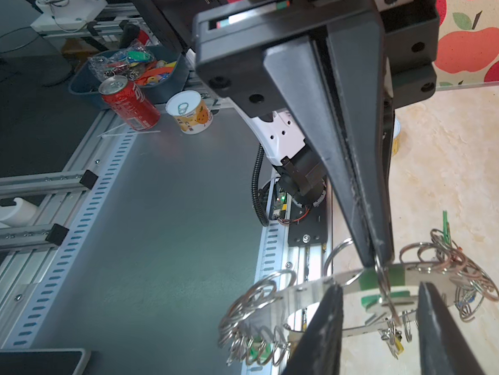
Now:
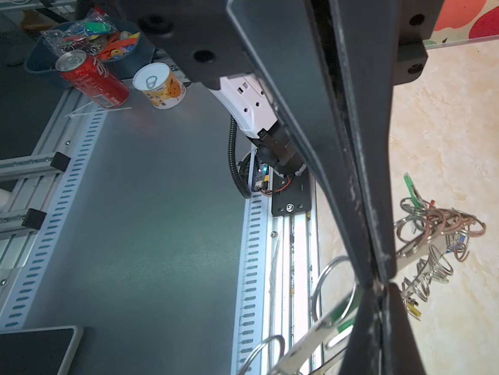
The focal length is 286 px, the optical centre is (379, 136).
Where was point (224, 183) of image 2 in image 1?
[243, 210]
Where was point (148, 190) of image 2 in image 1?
[168, 212]
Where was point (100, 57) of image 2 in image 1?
[138, 82]
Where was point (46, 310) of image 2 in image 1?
[56, 330]
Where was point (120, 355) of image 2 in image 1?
out of view
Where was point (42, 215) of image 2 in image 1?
[65, 231]
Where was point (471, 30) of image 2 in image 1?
[486, 74]
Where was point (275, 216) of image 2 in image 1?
[291, 246]
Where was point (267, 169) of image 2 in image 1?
[286, 198]
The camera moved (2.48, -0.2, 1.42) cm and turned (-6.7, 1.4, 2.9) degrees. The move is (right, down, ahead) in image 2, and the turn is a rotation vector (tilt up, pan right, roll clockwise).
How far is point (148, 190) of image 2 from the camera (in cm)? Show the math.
In image 1: (168, 212)
Lens distortion: small
With the camera's turn undone = (168, 212) rotated by (6.7, -1.4, -2.9) degrees = (166, 189)
Parallax in x = 166 - 148 = 18 px
Pixels from centre = 166 - 379 = -213 px
Depth = (focal length * move right - pixels from centre * move ahead) / parallax = (286 * 2.48 - (-213) * 1.42) / 18 = (709.28 - (-302.46)) / 18 = 1011.74 / 18 = 56.2 cm
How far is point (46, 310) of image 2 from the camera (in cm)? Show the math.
In image 1: (56, 330)
Lens distortion: small, but non-square pixels can throw off triangulation
Depth: about 45.6 cm
